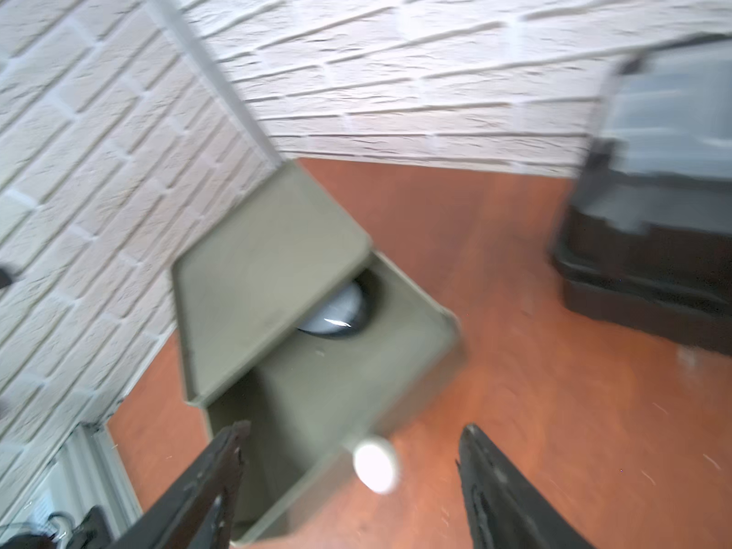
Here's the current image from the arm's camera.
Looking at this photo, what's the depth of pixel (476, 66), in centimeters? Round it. 38
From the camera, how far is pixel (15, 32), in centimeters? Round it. 43
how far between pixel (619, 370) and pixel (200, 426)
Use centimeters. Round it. 57
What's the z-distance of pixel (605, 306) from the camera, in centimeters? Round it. 31
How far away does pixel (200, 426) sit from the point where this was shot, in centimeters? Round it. 49
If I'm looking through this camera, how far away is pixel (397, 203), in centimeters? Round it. 56
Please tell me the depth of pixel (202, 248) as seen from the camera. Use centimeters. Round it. 35
